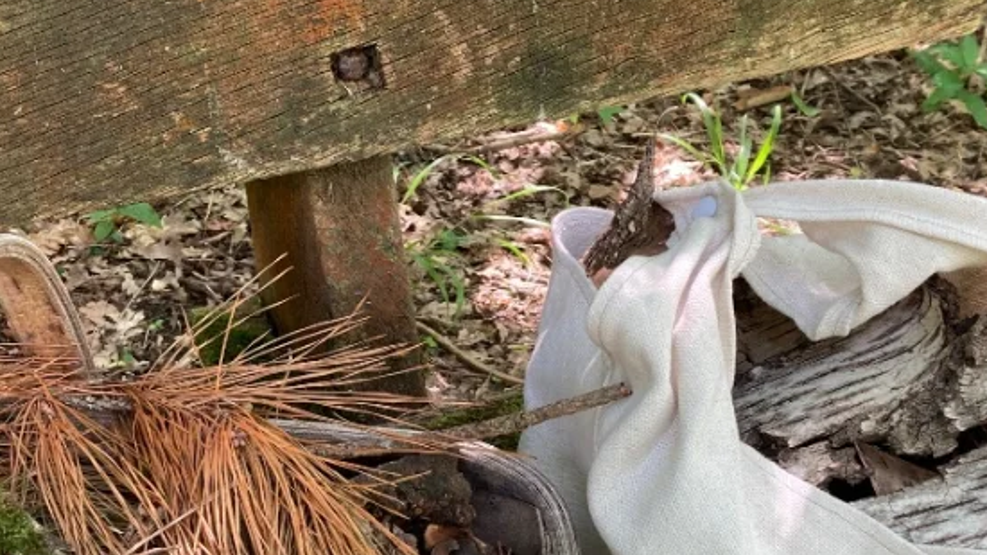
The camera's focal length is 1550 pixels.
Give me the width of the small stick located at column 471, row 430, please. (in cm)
0.8 cm.
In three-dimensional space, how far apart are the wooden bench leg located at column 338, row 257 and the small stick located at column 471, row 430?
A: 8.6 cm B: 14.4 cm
B
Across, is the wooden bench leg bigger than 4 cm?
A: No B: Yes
B
